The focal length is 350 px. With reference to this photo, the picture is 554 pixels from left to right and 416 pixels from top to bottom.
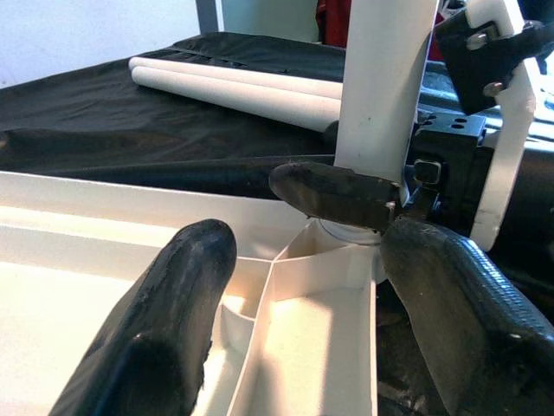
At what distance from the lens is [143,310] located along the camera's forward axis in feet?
0.20

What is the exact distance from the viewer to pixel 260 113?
41.8cm

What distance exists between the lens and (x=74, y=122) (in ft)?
1.48

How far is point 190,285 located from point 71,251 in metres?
0.17

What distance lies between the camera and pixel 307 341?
0.17 meters

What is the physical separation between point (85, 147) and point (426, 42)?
39.5 centimetres

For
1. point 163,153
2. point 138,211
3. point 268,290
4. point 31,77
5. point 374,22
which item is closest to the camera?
point 374,22

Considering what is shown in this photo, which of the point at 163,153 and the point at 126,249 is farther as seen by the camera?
the point at 163,153

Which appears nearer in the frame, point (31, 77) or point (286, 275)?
point (286, 275)

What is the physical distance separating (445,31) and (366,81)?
1.30 inches

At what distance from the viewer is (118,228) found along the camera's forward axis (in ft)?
0.80

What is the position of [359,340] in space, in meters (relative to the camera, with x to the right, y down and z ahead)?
(0.039, 0.065, 0.172)

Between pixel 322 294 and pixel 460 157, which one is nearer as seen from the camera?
pixel 460 157

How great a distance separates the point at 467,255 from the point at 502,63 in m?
0.09

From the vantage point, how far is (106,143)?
1.329 feet

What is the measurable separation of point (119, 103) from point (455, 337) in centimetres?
54.0

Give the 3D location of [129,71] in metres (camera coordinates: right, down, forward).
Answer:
(-0.273, -0.246, 0.622)

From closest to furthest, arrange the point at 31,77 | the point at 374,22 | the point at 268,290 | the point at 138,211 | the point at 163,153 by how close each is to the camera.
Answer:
the point at 374,22
the point at 268,290
the point at 138,211
the point at 163,153
the point at 31,77

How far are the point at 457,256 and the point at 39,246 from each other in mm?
223

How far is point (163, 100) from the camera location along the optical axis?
1.642 ft

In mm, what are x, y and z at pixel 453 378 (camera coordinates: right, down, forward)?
(34, 34, 69)

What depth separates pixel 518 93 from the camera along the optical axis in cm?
12.3

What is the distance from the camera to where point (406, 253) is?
87 millimetres
